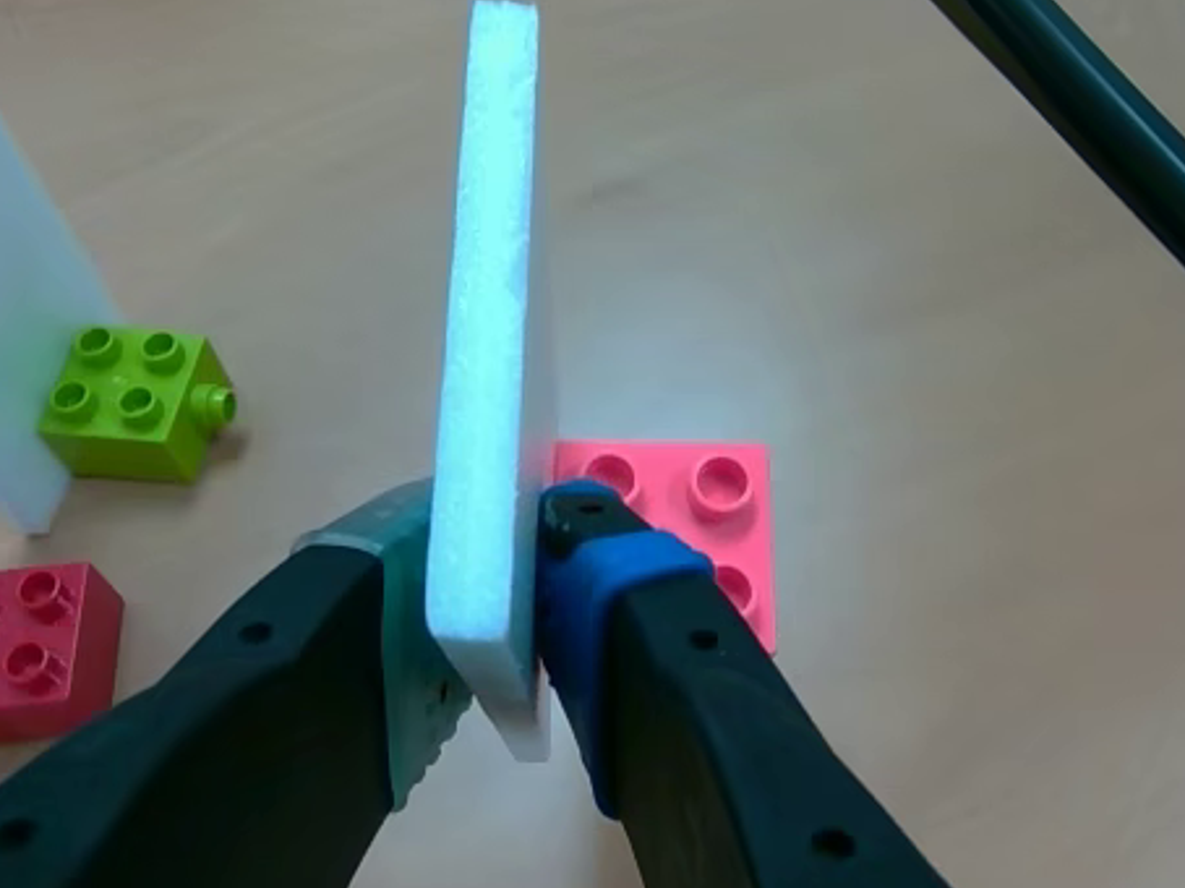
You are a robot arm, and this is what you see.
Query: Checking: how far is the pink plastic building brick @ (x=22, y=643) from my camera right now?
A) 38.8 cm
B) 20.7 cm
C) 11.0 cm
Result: B
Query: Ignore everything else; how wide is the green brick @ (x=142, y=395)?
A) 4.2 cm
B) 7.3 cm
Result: A
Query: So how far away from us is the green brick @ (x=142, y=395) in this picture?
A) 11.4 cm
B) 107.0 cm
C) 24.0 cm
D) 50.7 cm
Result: C
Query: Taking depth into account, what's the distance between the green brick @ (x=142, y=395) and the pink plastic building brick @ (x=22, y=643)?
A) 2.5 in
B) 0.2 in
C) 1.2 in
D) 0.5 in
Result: A
